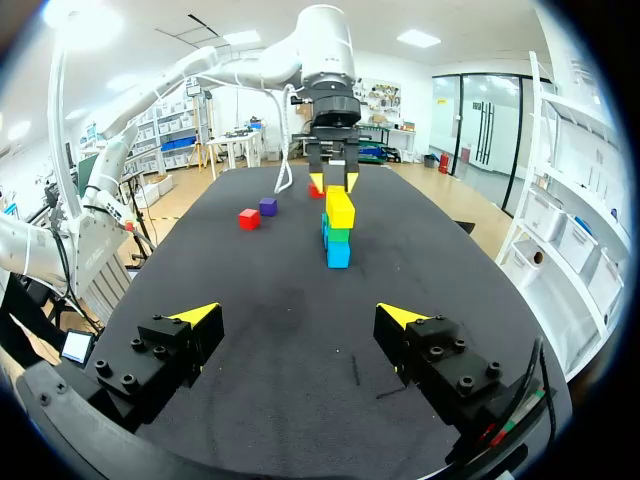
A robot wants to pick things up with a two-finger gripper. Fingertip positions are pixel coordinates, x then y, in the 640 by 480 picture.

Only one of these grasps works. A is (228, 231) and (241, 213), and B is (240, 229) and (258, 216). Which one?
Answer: B

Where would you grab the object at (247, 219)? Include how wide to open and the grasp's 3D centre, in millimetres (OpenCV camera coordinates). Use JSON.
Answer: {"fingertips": [[232, 223], [266, 224]], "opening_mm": 71, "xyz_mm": [-113, -18, 411]}

